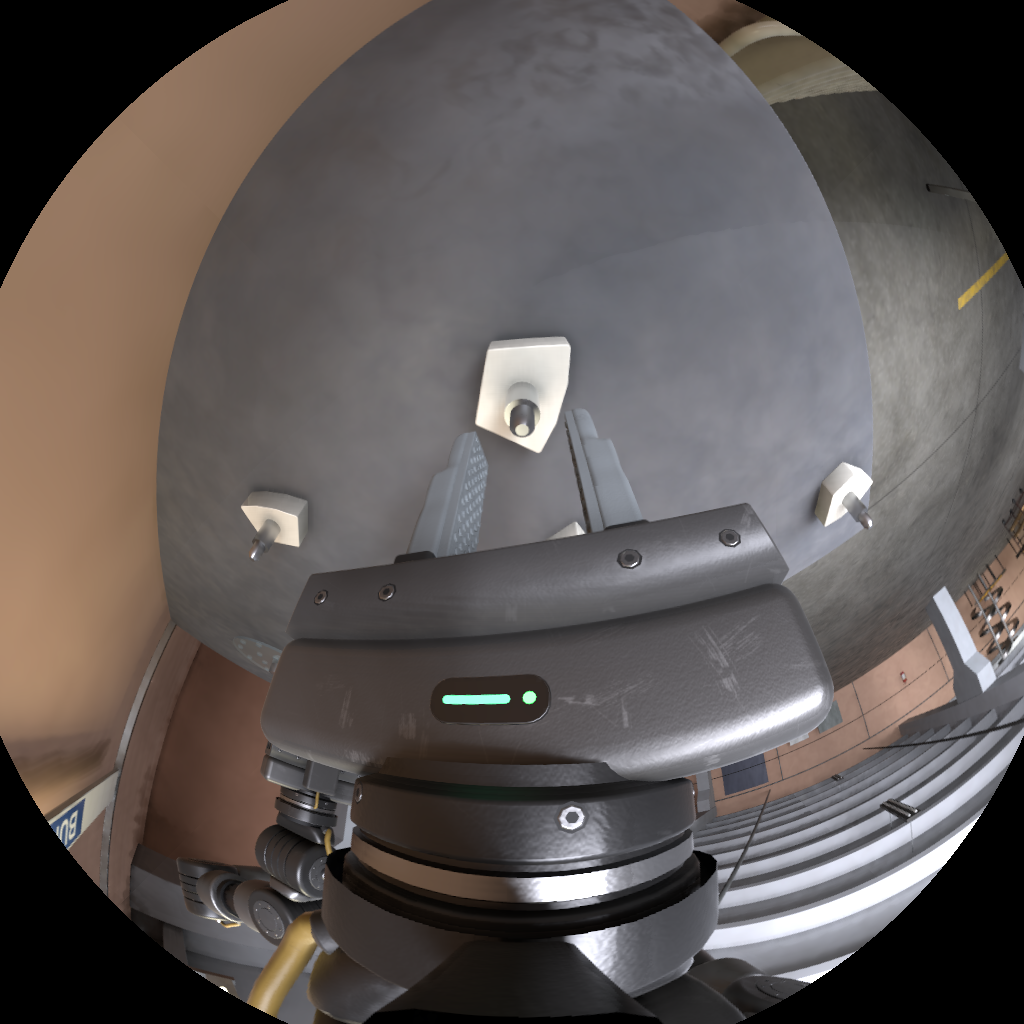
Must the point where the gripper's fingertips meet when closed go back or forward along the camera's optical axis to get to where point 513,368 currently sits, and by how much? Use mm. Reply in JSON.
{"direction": "forward", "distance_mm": 21}

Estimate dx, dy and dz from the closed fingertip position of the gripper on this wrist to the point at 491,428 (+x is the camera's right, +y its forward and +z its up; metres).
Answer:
(-0.018, 0.046, 0.017)

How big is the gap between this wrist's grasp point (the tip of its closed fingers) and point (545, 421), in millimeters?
48

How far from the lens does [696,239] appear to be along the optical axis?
0.13m

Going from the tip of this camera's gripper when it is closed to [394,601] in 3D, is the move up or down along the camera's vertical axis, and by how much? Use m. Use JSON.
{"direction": "down", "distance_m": 0.051}

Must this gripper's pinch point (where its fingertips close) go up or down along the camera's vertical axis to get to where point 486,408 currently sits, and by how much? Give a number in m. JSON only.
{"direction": "up", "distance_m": 0.027}

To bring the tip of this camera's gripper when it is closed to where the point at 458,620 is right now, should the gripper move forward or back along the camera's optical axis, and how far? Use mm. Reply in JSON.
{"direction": "back", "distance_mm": 90}

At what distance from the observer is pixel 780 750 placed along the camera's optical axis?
261.61 inches

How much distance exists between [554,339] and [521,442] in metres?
0.07

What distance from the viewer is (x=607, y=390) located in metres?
0.20

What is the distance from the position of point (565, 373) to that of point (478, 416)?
0.06m

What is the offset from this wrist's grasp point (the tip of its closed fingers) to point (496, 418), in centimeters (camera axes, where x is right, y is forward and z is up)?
(-1.5, 4.1, 2.2)

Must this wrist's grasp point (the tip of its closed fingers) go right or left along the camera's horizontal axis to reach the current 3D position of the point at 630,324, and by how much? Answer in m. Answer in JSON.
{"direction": "right", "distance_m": 0.064}

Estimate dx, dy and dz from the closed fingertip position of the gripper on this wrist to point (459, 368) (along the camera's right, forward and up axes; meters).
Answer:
(-0.038, 0.042, 0.055)

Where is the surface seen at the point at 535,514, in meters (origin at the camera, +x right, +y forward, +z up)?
(0.019, 0.269, -0.002)

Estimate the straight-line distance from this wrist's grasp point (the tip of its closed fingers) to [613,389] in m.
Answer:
0.09

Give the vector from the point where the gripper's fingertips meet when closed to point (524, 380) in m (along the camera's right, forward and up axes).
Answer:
(0.001, 0.025, 0.039)

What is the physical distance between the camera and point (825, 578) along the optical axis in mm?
1768

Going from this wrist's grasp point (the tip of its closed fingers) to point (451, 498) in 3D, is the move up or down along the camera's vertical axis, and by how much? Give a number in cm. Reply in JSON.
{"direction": "down", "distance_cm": 2.8}

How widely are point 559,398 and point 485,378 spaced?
4.3 centimetres
